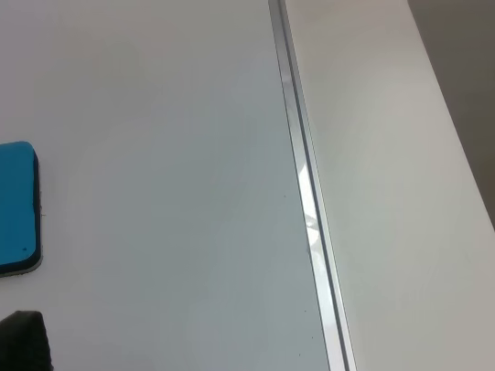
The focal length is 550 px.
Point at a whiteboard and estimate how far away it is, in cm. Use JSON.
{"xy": [158, 183], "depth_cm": 43.9}
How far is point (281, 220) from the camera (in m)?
0.418
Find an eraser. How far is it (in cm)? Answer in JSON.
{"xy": [4, 208], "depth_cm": 40.9}
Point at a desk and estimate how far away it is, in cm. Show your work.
Location: (388, 183)
Edge pixels: (330, 232), (484, 205)
Span in pixels = sqrt((484 - 330)^2 + (232 - 205)^2) = 156 px
True span: about 12.4 cm
Distance from the camera = focal length * true span / span in pixels = 550 * 12.4 / 156 = 43.7 cm
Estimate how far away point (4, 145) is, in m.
0.438
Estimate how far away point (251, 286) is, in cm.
38.2
